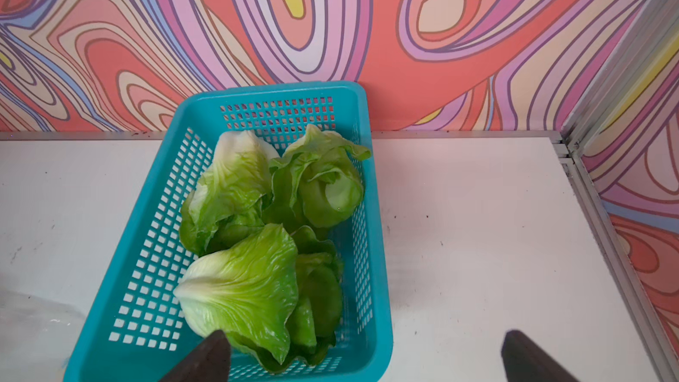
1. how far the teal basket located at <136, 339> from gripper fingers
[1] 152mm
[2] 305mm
2
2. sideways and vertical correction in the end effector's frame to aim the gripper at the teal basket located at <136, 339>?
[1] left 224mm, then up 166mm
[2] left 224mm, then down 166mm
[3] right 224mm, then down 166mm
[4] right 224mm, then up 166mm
2
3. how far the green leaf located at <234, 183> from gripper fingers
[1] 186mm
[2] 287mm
2
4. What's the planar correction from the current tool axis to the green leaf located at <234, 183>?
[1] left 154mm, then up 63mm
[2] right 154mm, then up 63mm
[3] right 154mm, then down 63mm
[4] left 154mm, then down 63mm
4
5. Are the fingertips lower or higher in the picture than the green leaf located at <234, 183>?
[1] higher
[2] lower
2
